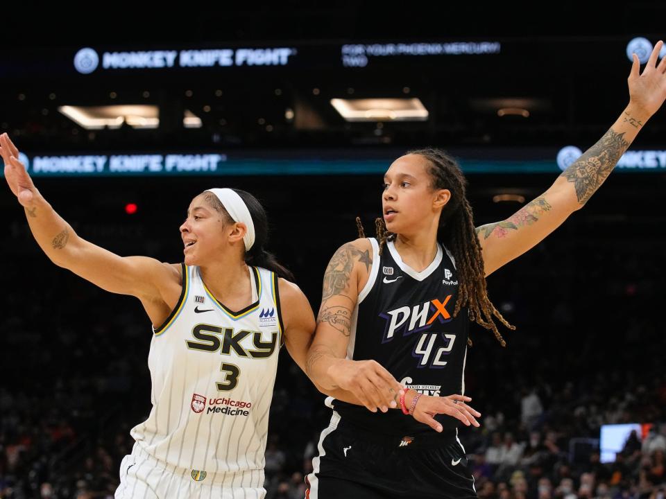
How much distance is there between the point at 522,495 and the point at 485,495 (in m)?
0.82

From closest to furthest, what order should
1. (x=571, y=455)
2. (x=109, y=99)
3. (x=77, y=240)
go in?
(x=77, y=240), (x=571, y=455), (x=109, y=99)

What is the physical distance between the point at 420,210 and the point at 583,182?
93cm

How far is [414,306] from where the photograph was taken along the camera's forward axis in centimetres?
396

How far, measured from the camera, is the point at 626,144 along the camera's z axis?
459 cm

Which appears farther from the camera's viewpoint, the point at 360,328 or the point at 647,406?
the point at 647,406

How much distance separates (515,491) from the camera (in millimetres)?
12367

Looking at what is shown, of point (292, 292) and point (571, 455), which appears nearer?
point (292, 292)

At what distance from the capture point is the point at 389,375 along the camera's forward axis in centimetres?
333

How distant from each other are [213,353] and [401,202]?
41.5 inches

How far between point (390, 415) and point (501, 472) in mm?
10477

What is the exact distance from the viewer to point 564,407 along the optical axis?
54.2 feet

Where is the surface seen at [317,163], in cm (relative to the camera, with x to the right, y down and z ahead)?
(-32, -178, 1905)

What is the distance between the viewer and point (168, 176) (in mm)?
19109

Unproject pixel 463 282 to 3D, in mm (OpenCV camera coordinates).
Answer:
(584, 148, 4145)

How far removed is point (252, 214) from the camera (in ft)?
14.0

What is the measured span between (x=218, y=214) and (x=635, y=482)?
10.0 metres

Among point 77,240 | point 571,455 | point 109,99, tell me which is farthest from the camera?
point 109,99

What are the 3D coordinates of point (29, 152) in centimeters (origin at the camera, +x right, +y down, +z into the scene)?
(-639, -204, 1944)

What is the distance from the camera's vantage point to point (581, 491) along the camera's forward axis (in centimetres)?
1199

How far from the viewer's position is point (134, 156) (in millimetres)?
18984

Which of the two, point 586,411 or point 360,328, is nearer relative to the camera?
point 360,328

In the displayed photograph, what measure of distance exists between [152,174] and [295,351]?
15.3 m
